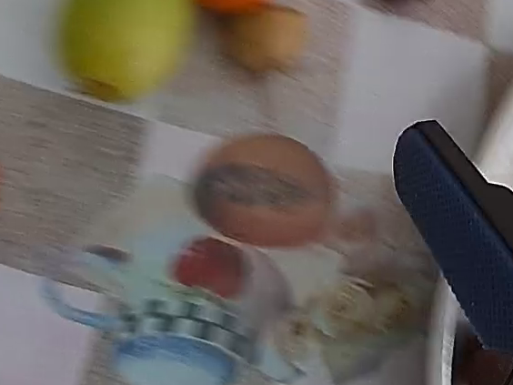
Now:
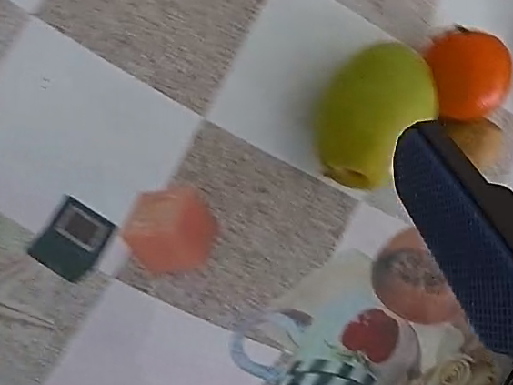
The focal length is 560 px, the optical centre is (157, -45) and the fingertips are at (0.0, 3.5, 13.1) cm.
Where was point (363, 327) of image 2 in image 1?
[198, 259]
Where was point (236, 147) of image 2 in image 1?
[0, 85]
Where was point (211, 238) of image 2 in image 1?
out of view
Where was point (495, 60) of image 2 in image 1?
out of view
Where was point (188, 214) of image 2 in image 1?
out of view
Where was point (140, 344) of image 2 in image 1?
out of view
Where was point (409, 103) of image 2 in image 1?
out of view
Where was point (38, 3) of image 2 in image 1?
out of view
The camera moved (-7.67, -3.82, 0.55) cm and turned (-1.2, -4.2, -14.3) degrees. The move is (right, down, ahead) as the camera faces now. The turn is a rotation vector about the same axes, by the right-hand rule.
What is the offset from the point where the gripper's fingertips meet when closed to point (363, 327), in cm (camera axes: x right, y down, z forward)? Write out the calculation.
Match in image 1: (198, 259)
Lens distortion: too large to triangulate
Depth by eye: about 16.6 cm
Right of the camera: about 7.7 cm
Down from the camera: about 13.9 cm
From the fingertips = (right, down, depth) - fingertips = (7.7, 13.9, 16.6) - (0.0, 3.5, 13.1) = (7.7, 10.4, 3.5) cm
Between the fingers? no
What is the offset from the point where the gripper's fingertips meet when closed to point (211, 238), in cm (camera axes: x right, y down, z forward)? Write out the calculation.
Match in image 1: out of view, so can't triangulate
Depth by eye: about 17.1 cm
Right of the camera: about 1.8 cm
Down from the camera: about 9.5 cm
From the fingertips = (right, down, depth) - fingertips = (1.8, 9.5, 17.1) - (0.0, 3.5, 13.1) = (1.8, 6.0, 4.0) cm
Between the fingers? no
